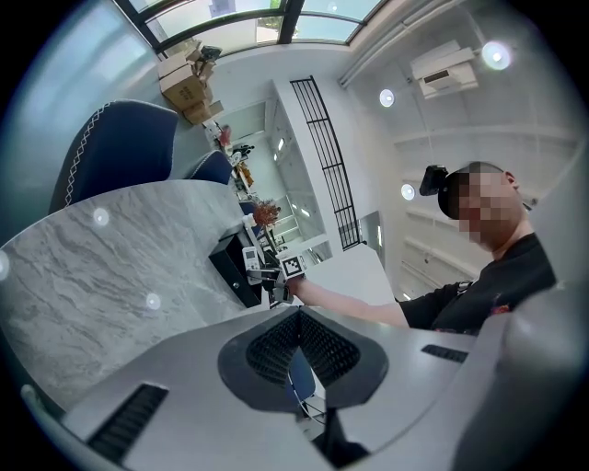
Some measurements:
Would point (379, 223) be more than 3 meters from the camera in this shot?
(A) Yes
(B) No
Answer: A
Let me check the distance from point (350, 281) to point (360, 287).
(A) 0.30 meters
(B) 0.49 meters
(C) 0.19 meters
Answer: A
Which of point (316, 228) and point (204, 224) is the camera farther from?
(A) point (204, 224)
(B) point (316, 228)
Answer: B
Which is the far one, point (360, 287) or point (193, 174)?
(A) point (360, 287)
(B) point (193, 174)
Answer: A
What's the distance from my viewpoint to point (383, 224)?
(A) 4.75 meters
(B) 8.46 meters
Answer: A
